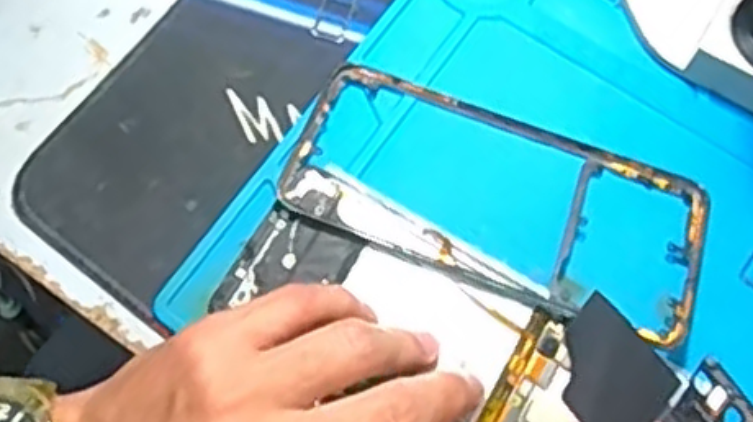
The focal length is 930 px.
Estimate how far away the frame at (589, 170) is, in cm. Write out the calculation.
Edge pixels: (305, 123), (701, 271)
Real size ≈ 17.0 cm
Size in pixels = sqrt((701 - 305)^2 + (271 - 123)^2) = 423 px
Depth = focal length * real size / size in pixels = 930 * 17.0 / 423 = 37.4 cm
